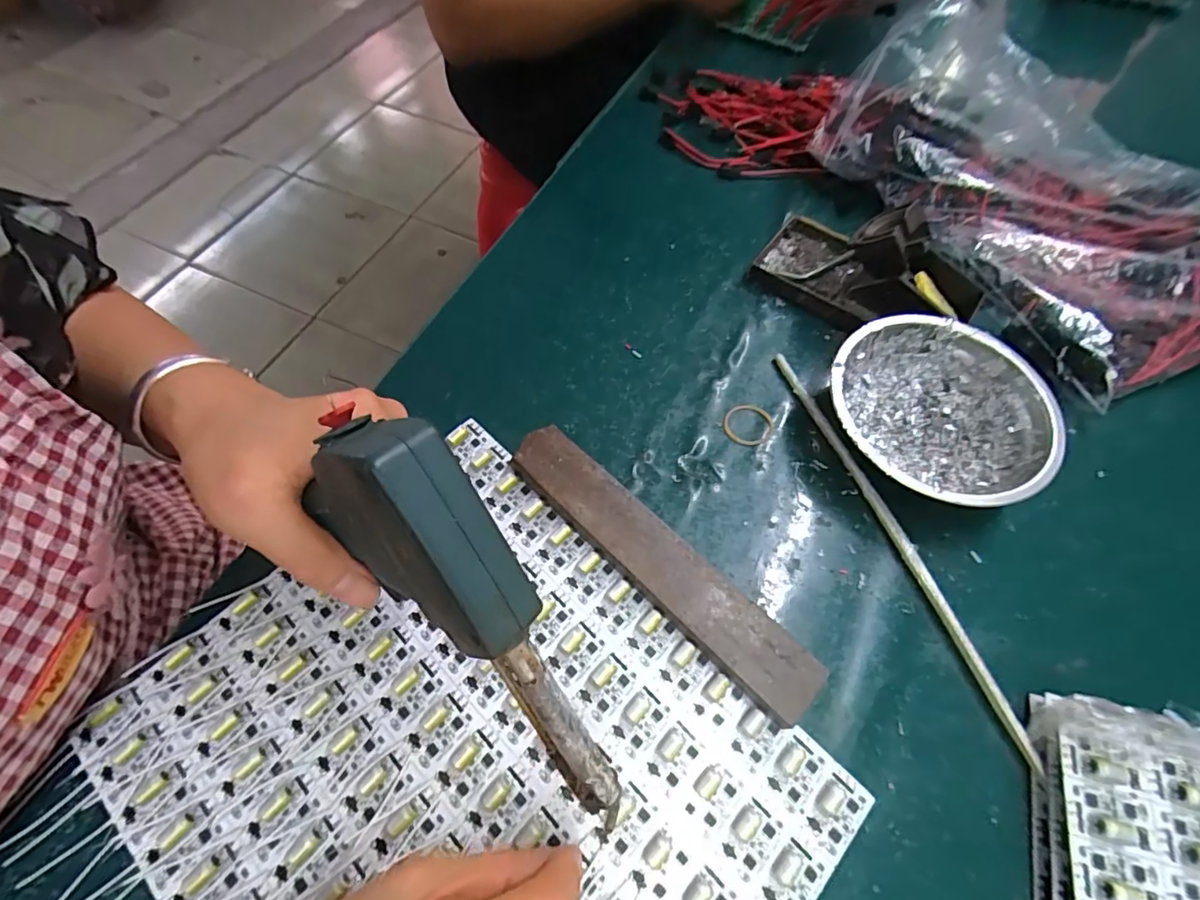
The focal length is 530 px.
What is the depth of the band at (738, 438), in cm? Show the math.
Edges: (721, 425), (772, 425)
True size ≈ 3.2 cm
Size in pixels = 772 - 721 = 51 px
Distance = focal length * true size / size in pixels = 530 * 3.2 / 51 = 33.3 cm
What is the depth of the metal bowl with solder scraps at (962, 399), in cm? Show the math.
Edges: (835, 412), (1062, 412)
True size ≈ 13.7 cm
Size in pixels = 1062 - 835 = 227 px
Distance = focal length * true size / size in pixels = 530 * 13.7 / 227 = 32.0 cm
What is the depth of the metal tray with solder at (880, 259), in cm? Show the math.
Edges: (748, 271), (982, 297)
True size ≈ 16.2 cm
Size in pixels = sqrt((982 - 748)^2 + (297 - 271)^2) = 235 px
Distance = focal length * true size / size in pixels = 530 * 16.2 / 235 = 36.5 cm
